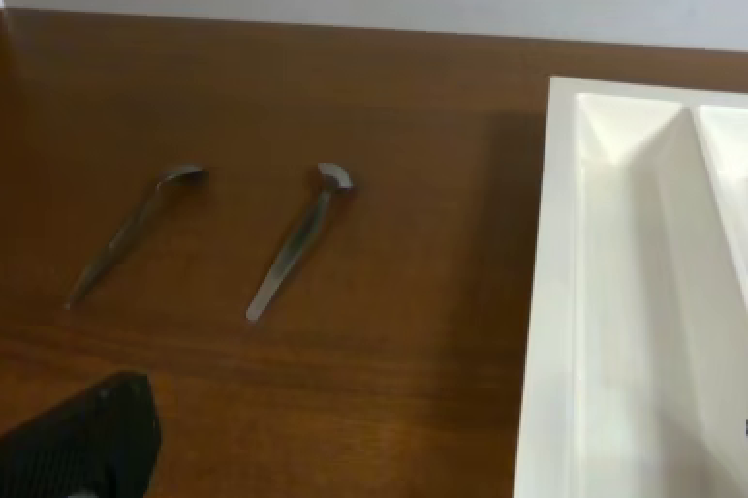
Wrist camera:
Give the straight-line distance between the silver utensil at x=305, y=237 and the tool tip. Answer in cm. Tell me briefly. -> Approximately 28.9 centimeters.
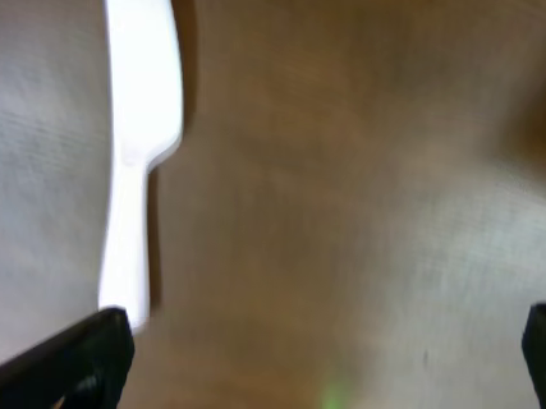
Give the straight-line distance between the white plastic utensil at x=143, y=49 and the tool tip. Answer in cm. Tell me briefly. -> Approximately 9.4 centimeters.
